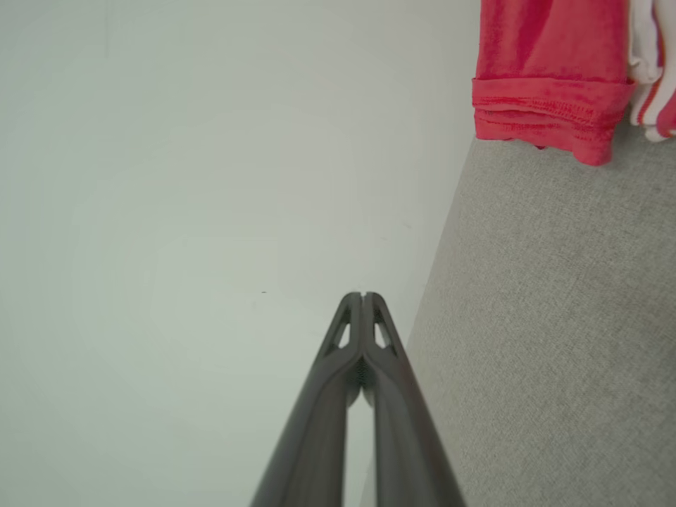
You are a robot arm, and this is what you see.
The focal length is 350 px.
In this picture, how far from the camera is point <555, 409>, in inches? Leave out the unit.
6.8
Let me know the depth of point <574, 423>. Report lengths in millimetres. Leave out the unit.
160
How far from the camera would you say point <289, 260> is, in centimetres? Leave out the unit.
48.5
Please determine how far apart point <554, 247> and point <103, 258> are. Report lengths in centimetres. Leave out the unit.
54.2
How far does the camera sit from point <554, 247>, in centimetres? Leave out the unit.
19.7
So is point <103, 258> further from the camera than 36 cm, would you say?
Yes.
